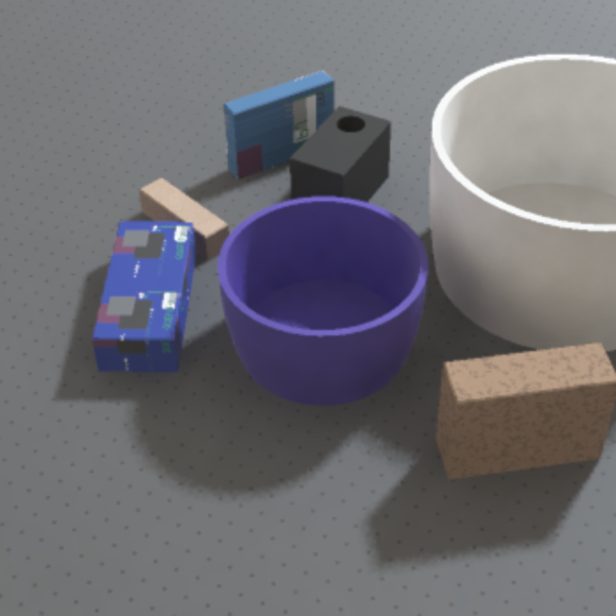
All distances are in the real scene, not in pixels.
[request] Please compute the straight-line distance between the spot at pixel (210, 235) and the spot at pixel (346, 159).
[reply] 8.8 centimetres
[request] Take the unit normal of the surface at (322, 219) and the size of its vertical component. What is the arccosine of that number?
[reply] 88°
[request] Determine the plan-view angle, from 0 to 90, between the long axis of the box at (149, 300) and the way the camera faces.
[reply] 3°
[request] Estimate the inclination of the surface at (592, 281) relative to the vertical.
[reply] 3°
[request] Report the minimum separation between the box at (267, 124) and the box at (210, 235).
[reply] 4.5 centimetres
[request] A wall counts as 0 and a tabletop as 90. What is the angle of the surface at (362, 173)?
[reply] 0°
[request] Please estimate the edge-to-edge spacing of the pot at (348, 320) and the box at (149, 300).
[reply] 2.4 centimetres
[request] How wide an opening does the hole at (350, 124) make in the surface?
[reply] 1.7 centimetres
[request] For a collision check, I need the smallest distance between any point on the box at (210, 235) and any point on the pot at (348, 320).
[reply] 4.3 centimetres
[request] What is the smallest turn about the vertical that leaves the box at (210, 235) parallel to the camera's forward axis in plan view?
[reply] 42°
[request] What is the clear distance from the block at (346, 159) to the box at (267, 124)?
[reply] 1.6 centimetres
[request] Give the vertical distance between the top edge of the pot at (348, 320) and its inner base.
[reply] 5.0 centimetres
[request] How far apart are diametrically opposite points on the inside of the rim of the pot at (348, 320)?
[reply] 9.6 centimetres
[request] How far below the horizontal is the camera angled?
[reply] 44°
